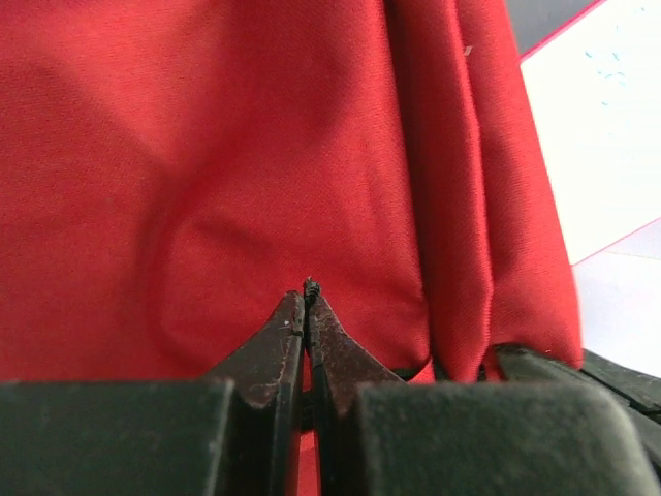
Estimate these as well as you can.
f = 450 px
how far is pixel column 390, row 134 from pixel column 460, row 112 in real life
[mm] 25 millimeters.
what depth is pixel column 460, row 112 at
[mm] 152 millimeters.
Give the depth of pixel column 87, row 89 relative to the camera. [mm] 149 millimeters.
